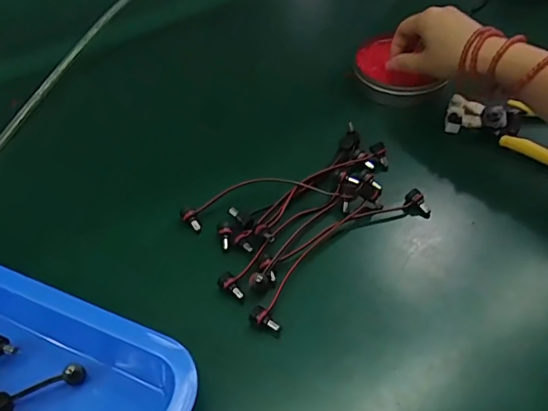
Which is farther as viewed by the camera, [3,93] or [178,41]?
[178,41]

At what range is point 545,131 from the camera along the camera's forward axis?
453 mm

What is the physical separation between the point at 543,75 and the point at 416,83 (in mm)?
124

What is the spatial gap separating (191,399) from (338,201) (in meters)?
0.195

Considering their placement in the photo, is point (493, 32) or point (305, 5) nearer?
point (493, 32)

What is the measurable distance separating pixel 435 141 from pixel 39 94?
0.386 meters

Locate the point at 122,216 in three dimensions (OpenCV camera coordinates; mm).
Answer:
(-152, 11, 502)

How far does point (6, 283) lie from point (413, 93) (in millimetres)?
386

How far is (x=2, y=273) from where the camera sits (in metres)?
0.354

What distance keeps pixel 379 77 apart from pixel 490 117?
4.65 inches

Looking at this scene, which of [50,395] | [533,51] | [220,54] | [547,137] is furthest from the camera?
[220,54]

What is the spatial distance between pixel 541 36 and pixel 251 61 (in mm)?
372

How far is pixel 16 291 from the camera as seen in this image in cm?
34.5

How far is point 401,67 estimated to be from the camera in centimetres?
47.8

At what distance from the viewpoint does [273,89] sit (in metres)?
0.687

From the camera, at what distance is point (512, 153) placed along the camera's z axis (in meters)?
0.444

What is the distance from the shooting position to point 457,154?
0.468 metres

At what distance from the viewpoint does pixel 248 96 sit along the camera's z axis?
715 millimetres

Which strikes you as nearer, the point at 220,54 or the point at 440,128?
the point at 440,128

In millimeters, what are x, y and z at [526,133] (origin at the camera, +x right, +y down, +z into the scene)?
(237, -68, 459)

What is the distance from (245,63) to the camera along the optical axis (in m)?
0.667

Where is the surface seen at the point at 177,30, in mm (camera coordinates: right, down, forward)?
(-127, -230, 654)

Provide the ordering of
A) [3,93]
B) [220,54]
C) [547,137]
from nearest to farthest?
[547,137] → [3,93] → [220,54]
